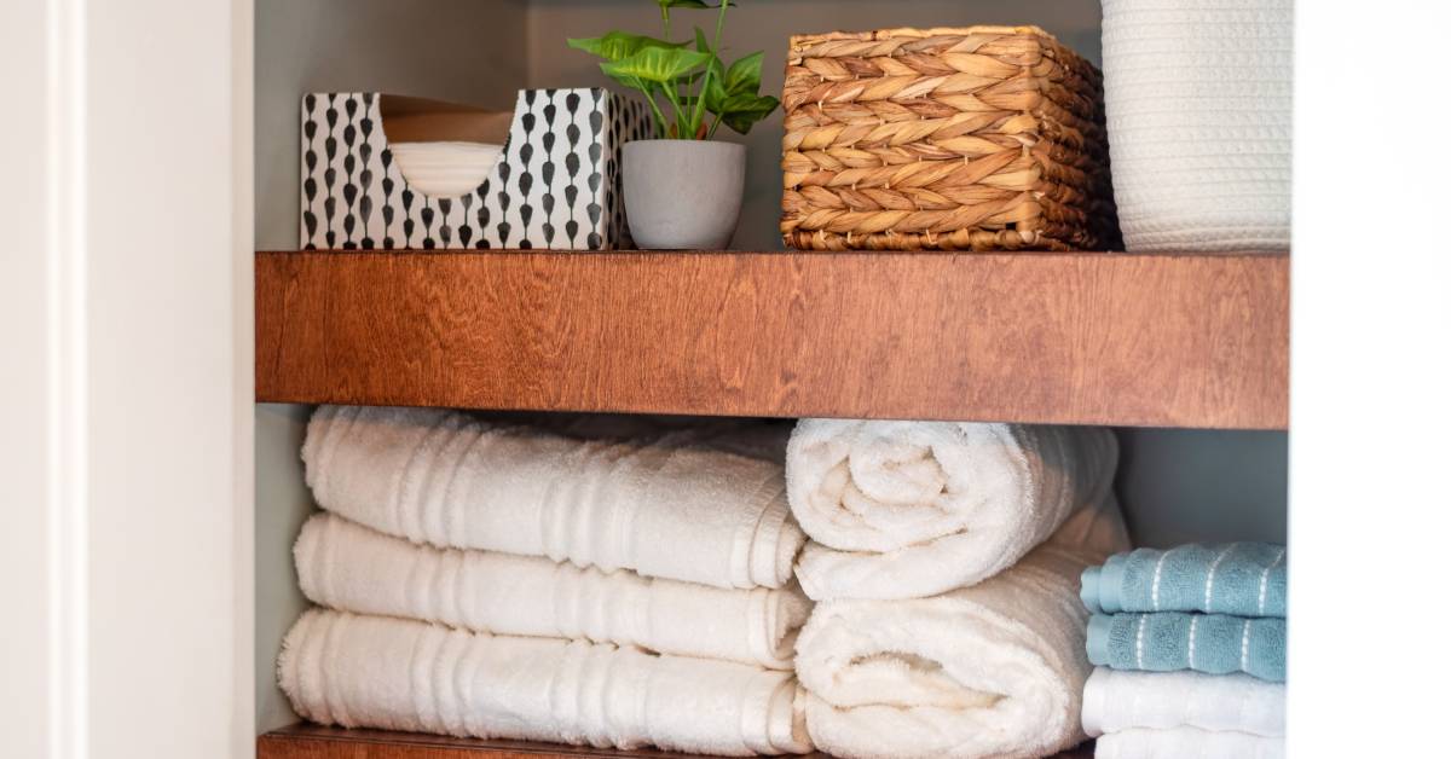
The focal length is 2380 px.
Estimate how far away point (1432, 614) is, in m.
1.458
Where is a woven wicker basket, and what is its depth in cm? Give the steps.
Pixel: (943, 143)
Endpoints: (786, 134), (1105, 151)
Size in pixels = sqrt((1105 - 786)^2 + (151 - 134)^2) = 319 px
Physical size: about 23.0 cm
Depth = focal length * physical size / size in pixels = 2380 * 23.0 / 319 = 171.6 cm
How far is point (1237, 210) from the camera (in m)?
1.665
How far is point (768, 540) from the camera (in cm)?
178.2
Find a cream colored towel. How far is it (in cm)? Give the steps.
Pixel: (542, 595)
Endpoints: (298, 561), (798, 630)
Size in pixels = sqrt((798 - 298)^2 + (630 - 561)^2) = 505 px
Physical size: about 38.7 cm
Depth = focal length * physical size / size in pixels = 2380 * 38.7 / 505 = 182.4 cm
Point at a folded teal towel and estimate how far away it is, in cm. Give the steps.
Pixel: (1189, 643)
Endpoints: (1088, 637), (1283, 648)
Size in pixels = sqrt((1283 - 1088)^2 + (648 - 637)^2) = 195 px
Physical size: about 13.9 cm
Depth = focal length * physical size / size in pixels = 2380 * 13.9 / 195 = 169.7 cm
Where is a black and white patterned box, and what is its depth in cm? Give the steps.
Pixel: (501, 208)
Endpoints: (304, 187), (617, 171)
Size in pixels = sqrt((617 - 304)^2 + (187 - 171)^2) = 313 px
Physical size: about 24.4 cm
Depth = focal length * physical size / size in pixels = 2380 * 24.4 / 313 = 185.5 cm
